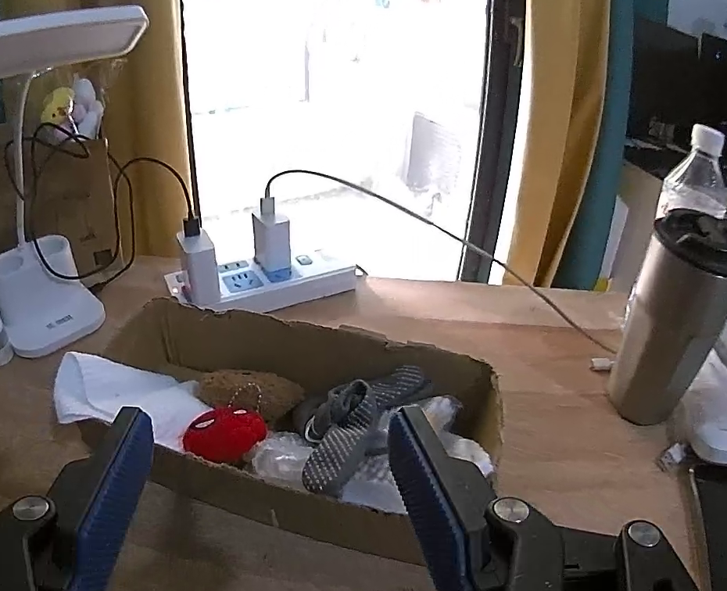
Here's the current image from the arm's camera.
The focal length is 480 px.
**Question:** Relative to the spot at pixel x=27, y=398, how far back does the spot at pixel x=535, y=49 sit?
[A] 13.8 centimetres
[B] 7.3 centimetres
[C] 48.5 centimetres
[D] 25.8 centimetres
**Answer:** [C] 48.5 centimetres

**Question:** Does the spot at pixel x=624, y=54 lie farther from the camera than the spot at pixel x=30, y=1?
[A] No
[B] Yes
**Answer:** [B] Yes

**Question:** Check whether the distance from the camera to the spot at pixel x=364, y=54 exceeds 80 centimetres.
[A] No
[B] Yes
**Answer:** [B] Yes

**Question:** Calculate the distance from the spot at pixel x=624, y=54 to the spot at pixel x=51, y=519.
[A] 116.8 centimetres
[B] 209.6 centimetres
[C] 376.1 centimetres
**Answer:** [A] 116.8 centimetres

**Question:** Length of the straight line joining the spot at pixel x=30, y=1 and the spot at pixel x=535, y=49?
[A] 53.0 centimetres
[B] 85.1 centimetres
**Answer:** [B] 85.1 centimetres

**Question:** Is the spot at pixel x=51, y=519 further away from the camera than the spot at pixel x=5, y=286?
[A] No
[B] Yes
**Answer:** [A] No

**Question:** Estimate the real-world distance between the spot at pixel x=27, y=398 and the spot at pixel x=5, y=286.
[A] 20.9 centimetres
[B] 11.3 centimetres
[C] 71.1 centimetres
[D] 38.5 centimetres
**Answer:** [B] 11.3 centimetres

